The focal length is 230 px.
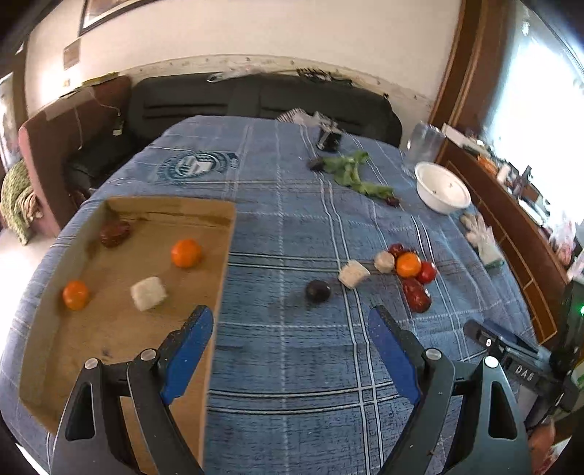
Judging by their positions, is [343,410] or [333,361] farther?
[333,361]

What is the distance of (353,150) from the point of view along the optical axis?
541mm

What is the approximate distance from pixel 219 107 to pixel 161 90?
0.47 meters

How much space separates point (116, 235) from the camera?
220 millimetres

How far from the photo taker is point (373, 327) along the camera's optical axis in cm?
10.2

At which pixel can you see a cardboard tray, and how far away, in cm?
(110, 340), 15.1 cm

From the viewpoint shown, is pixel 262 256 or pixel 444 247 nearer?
pixel 262 256

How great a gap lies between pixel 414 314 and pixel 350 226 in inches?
6.08

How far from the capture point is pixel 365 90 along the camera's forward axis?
1112 mm

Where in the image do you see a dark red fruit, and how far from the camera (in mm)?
(114, 233), 219 mm

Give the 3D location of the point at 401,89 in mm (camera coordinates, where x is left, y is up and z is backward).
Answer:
(-770, 1092, -1147)

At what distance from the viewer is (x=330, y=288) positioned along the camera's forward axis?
0.25 meters

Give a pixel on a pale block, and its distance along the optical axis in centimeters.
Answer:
(149, 293), 17.7 centimeters

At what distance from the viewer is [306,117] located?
0.88m

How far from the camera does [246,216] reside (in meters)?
0.30

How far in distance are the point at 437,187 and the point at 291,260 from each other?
0.43 metres

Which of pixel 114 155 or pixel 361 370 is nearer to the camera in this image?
pixel 361 370

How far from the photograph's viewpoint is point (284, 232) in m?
0.29

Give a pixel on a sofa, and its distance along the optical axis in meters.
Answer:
[256, 106], 1.110 meters

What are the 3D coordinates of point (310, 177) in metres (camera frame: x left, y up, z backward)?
(-0.035, 0.127, -0.402)

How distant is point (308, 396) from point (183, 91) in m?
1.56
